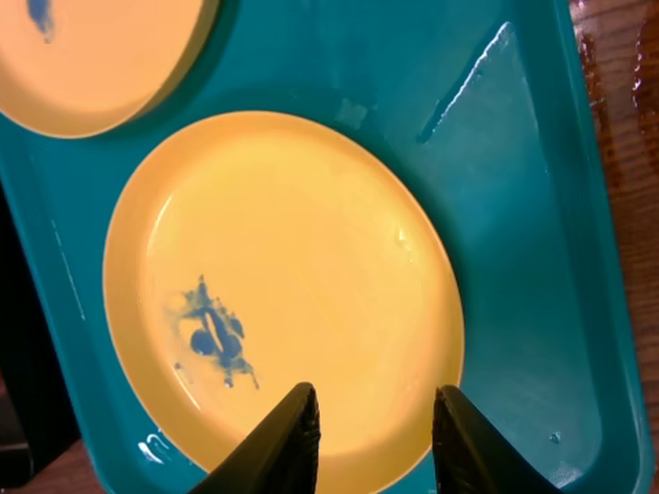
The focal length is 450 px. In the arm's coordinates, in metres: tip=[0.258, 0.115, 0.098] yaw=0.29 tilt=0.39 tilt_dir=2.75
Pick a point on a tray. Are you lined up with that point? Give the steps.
Tray: pixel (440, 80)
Going straight down, the gripper lands at: (445, 287)
Offset right in the picture ≈ -0.006 m
Offset up in the picture ≈ 0.084 m
Picture right, in the arm's axes = (cos(yaw), sin(yaw)) = (cos(0.29), sin(0.29)) = (0.958, 0.286)
Picture up, in the arm's axes = (-sin(yaw), cos(yaw)) = (-0.286, 0.958)
Move = offset right × picture right + offset up × picture up = -0.006 × (0.958, 0.286) + 0.084 × (-0.286, 0.958) = (-0.030, 0.079) m
Target = tip + move = (0.258, 0.115) + (-0.030, 0.079) = (0.228, 0.194) m
Length of the move = √((-0.030)² + 0.079²) = 0.085 m
Lined up (within 0.02 m)? 0.085 ≥ 0.02, so no
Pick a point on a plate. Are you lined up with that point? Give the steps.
Plate: pixel (282, 286)
Going straight down, the gripper lands at: (445, 287)
Offset right in the picture ≈ -0.080 m
Offset up in the picture ≈ -0.009 m
Picture right, in the arm's axes = (cos(yaw), sin(yaw)) = (cos(0.29), sin(0.29)) = (0.958, 0.286)
Picture up, in the arm's axes = (-sin(yaw), cos(yaw)) = (-0.286, 0.958)
Move = offset right × picture right + offset up × picture up = -0.080 × (0.958, 0.286) + (-0.009) × (-0.286, 0.958) = (-0.074, -0.032) m
Target = tip + move = (0.258, 0.115) + (-0.074, -0.032) = (0.184, 0.083) m
Length of the move = √((-0.074)² + (-0.032)²) = 0.081 m
Lined up (within 0.02 m)? 0.081 ≥ 0.02, so no
